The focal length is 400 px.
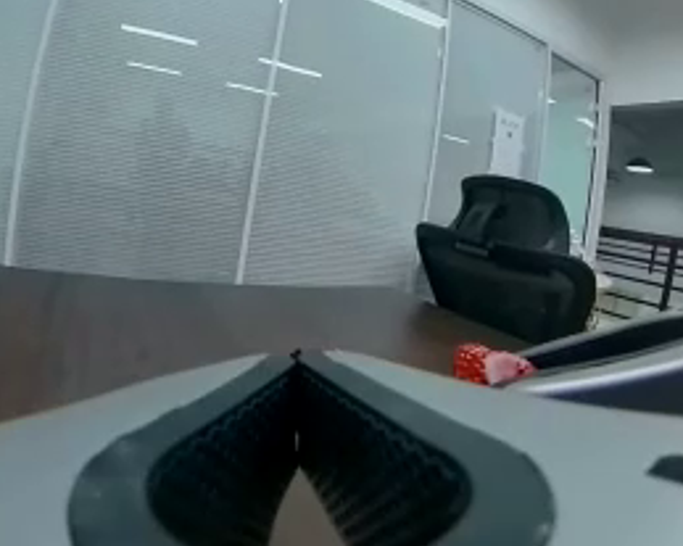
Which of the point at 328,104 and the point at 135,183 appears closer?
the point at 135,183

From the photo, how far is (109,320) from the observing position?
57.1 centimetres

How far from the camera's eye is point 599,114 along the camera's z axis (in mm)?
3078

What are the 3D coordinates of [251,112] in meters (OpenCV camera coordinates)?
(-0.409, -0.729, 1.689)

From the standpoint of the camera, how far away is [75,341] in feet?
1.59

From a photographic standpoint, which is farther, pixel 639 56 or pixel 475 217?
pixel 639 56

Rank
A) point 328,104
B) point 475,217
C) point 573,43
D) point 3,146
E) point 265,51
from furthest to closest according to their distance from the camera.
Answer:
point 573,43, point 328,104, point 265,51, point 3,146, point 475,217

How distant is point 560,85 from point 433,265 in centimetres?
259.7

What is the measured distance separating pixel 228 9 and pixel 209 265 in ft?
3.99

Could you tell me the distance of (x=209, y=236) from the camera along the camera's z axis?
1.78 meters

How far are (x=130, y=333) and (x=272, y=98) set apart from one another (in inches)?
58.00

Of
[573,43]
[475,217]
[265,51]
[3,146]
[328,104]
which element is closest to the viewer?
[475,217]

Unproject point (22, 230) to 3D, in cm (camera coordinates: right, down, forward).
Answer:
(-133.7, -9.8, 138.5)

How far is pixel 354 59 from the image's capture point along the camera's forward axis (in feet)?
6.07

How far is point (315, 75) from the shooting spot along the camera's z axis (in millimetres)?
1775

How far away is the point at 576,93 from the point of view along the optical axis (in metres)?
2.87

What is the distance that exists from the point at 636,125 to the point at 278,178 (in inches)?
145.55

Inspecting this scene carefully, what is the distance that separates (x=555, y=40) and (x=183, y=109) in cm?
285.1

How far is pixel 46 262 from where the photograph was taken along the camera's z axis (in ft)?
4.84

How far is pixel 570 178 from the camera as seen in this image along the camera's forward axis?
3.02 meters

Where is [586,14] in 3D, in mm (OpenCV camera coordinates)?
(2256, -2071, 2761)

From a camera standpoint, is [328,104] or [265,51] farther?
[328,104]

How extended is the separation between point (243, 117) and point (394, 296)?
3.734 ft
